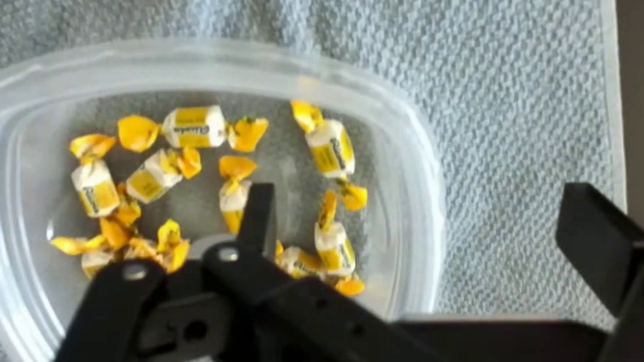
Prompt: What's the distance to the yellow-and-white wrapped sweets located at (194, 126) from the camera position in centimetres?
Response: 21.2

Prompt: Checking: how far is the surface at (163, 114) from my camera right now in centimetres?
Response: 22.1

Prompt: Which of the surface at (499, 116) or the surface at (106, 278) is the shorter distance from the camera?
Response: surface at (106, 278)

Prompt: Based on this photo, what's the distance between the surface at (106, 278) and the yellow-and-white wrapped sweets located at (194, 126) in centimetres?
Response: 11.5

Prompt: From the camera, how far is the surface at (402, 146) in centimetres?
Response: 22.6

Prompt: The surface at (364, 118) — depth in centimetres?
Response: 21.8

